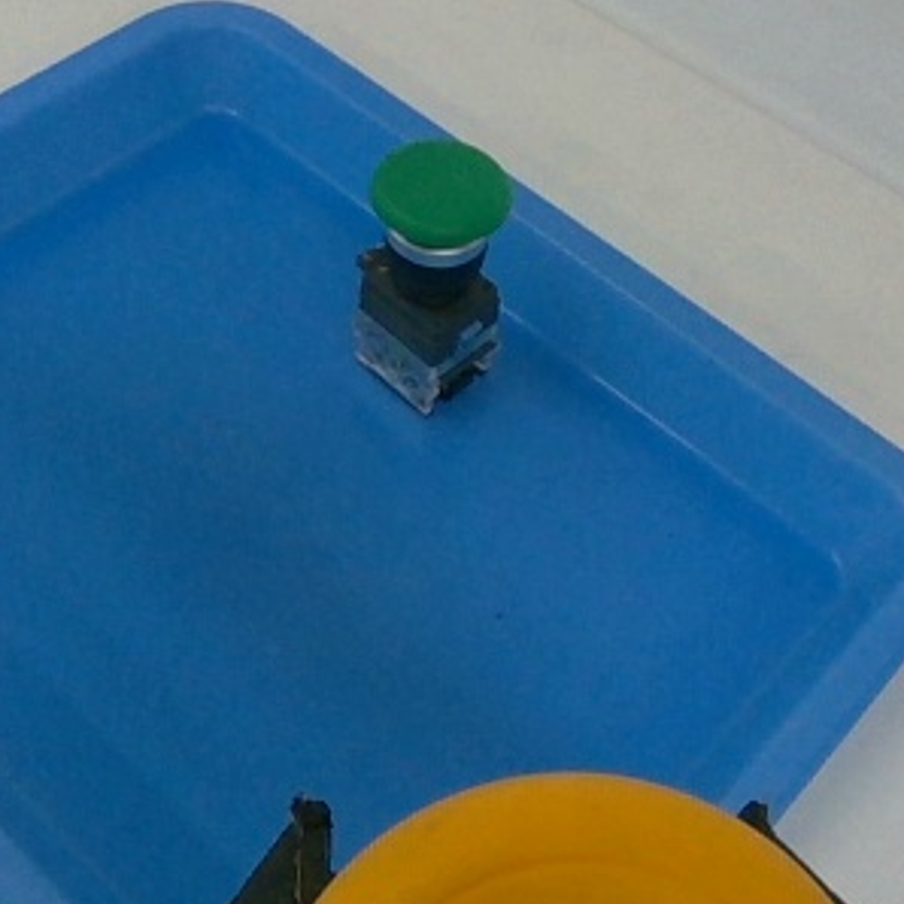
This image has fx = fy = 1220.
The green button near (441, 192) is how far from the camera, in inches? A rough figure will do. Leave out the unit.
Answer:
13
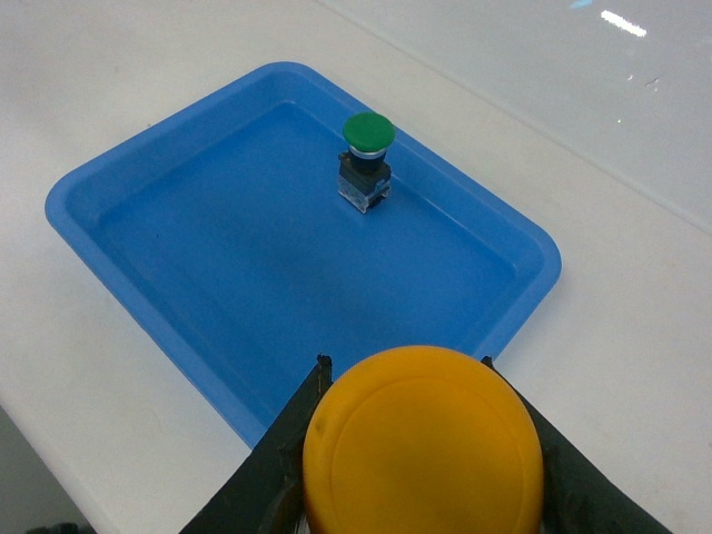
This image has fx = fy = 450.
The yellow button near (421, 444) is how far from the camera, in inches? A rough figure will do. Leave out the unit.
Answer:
3
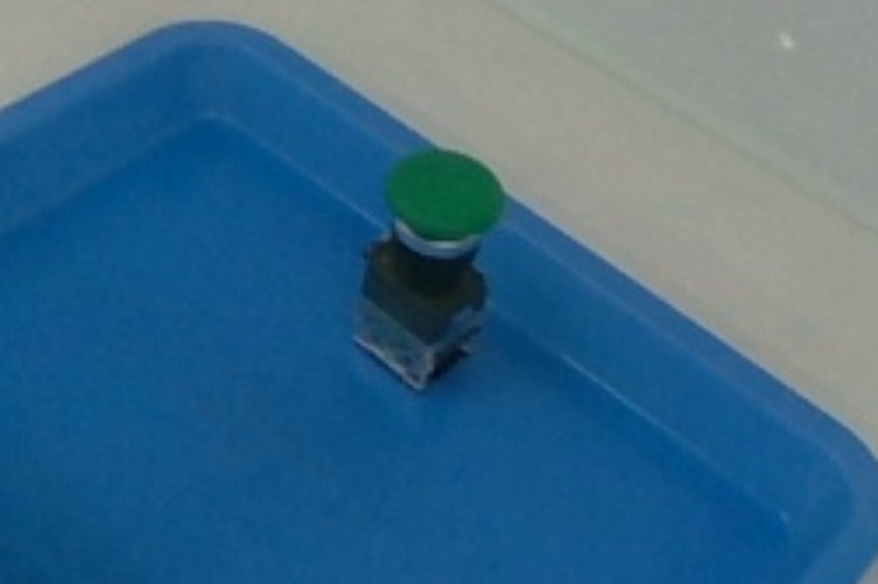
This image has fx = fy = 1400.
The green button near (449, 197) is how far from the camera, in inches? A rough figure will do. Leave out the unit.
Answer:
17
